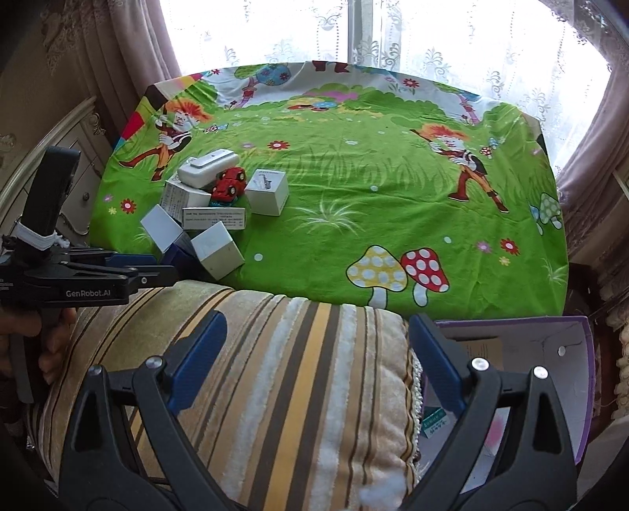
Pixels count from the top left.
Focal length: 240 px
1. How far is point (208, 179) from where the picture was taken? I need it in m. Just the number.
0.300
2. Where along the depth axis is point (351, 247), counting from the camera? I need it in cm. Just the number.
27.2
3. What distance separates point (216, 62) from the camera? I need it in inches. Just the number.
23.5
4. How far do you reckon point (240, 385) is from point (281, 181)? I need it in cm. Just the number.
22.7
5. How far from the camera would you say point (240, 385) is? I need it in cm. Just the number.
11.8
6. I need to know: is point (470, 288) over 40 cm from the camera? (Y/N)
N.
